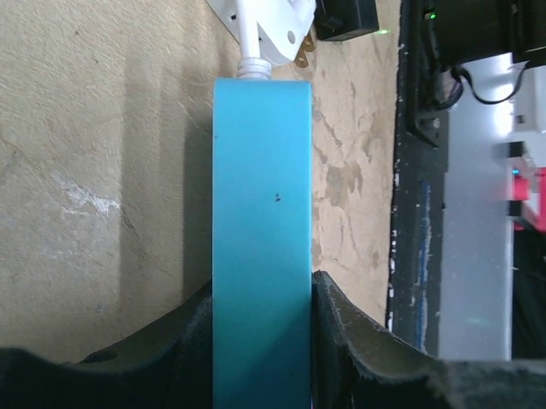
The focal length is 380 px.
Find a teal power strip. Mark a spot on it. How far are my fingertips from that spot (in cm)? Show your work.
Where the fingertips would meet: at (271, 278), depth ~ 14.8 cm
Teal power strip: at (261, 108), depth ~ 11.7 cm
Forward = object depth - fingertip depth = 11.7 - 14.8 = -3.1 cm
Right of the fingertips ~ -0.1 cm
Down from the fingertips ~ -5.7 cm
Distance = sqrt(forward**2 + right**2 + down**2) = sqrt((-3.1)**2 + (-0.1)**2 + (-5.7)**2) = 6.5 cm
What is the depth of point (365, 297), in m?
0.267
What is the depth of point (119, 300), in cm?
12.4
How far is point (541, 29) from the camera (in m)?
0.274
